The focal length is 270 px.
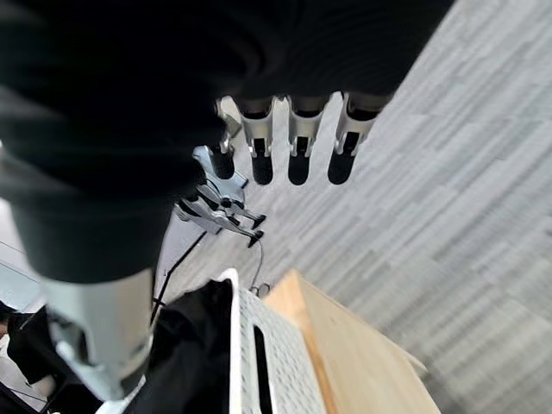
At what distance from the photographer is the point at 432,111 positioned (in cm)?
124.8

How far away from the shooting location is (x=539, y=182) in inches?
28.41

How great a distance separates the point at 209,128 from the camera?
2.43 inches

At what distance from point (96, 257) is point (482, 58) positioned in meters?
1.652

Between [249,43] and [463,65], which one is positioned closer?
[249,43]

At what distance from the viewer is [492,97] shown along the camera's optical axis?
1010 millimetres

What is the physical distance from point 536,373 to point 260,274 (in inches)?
51.70

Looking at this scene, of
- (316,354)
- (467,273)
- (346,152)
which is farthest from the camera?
(467,273)

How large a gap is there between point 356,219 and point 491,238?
55.5cm

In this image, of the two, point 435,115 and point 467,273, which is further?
point 435,115

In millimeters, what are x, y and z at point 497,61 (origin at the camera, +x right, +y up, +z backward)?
(946, 641, -1089)

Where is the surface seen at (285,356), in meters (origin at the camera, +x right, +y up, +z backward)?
(0.025, -0.149, -0.297)

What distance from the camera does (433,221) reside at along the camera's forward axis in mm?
921

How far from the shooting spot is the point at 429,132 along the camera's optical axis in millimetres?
1188

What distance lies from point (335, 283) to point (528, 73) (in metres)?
1.012

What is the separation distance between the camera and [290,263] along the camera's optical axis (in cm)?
151.0

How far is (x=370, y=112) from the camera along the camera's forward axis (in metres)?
0.121

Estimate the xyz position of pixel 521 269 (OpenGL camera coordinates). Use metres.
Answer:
(0.618, -0.118, -0.648)

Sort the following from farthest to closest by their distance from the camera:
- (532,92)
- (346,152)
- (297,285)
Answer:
(532,92) > (297,285) > (346,152)

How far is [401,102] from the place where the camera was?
150.0 cm

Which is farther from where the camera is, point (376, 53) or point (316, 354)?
point (316, 354)

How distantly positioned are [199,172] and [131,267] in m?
0.028

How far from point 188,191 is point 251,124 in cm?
9.8
